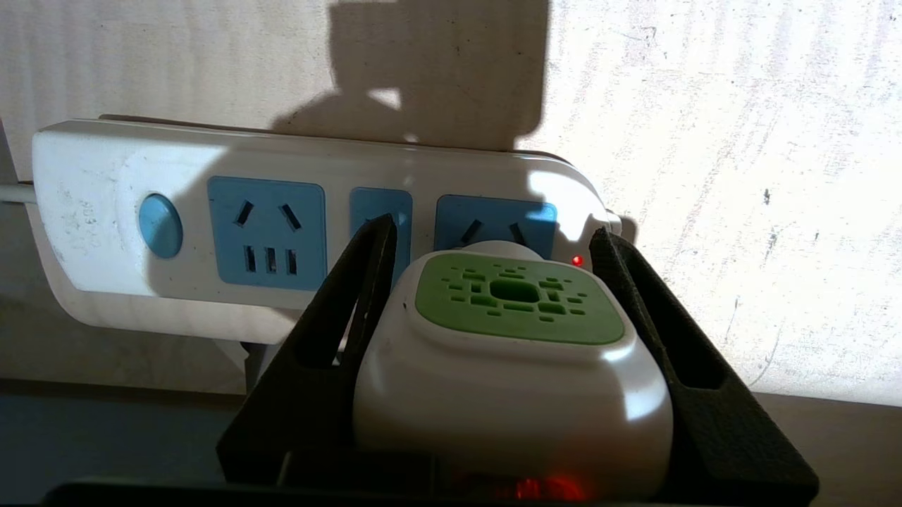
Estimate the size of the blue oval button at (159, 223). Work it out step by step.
Actual size ~ 2.1 cm
Opposite edges: (150, 195), (170, 257)
Size in pixels = sqrt((170 - 150)**2 + (257 - 195)**2) = 65 px
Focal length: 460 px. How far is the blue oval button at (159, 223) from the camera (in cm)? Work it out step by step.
Distance from the camera = focal length * actual size / size in pixels = 460 * 2.1 / 65 = 14.9 cm
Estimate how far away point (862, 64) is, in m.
0.138
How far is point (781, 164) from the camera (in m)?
0.151
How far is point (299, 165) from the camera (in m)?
0.139
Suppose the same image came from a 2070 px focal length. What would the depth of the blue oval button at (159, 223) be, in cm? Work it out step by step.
Distance from the camera = focal length * actual size / size in pixels = 2070 * 2.1 / 65 = 66.9 cm
